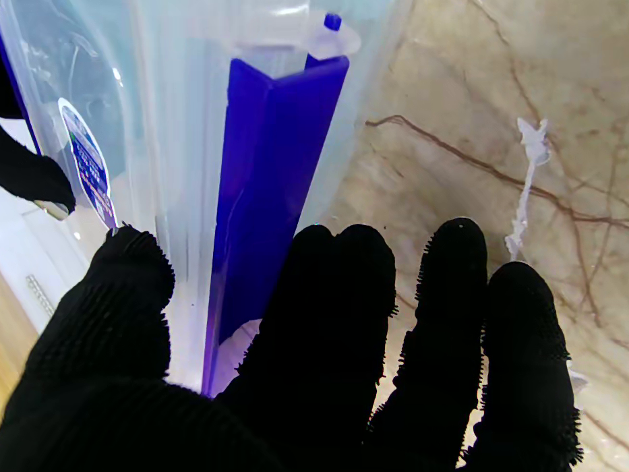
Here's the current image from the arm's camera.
From this vantage point, how far off is the surface at (535, 80), in centimeters? Digits only. Answer: 9.5
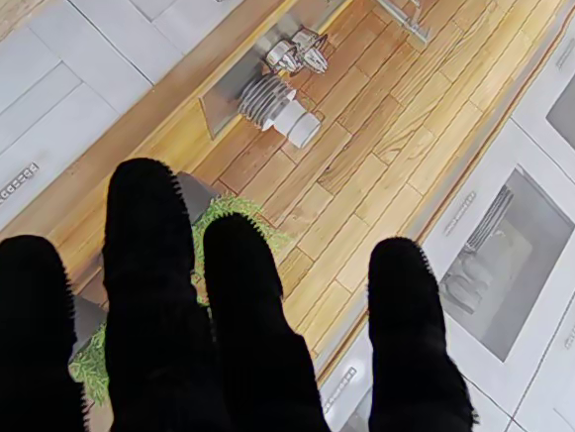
From this vantage point, how far off is the surface at (261, 111), in centimeters? Digits only. Answer: 60.3
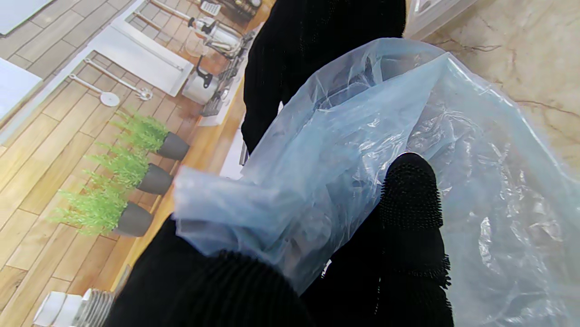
From this vantage point, how far off is the surface at (219, 151), in centimeters? Digits only. Answer: 57.2
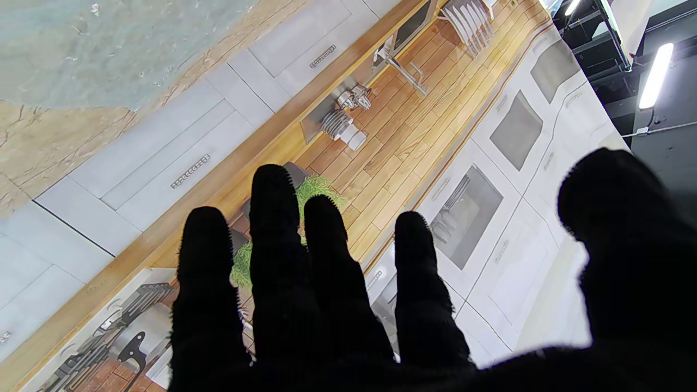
From this vantage point, how far off is the surface at (666, 67), in centimeters? Digits only. Answer: 242.9
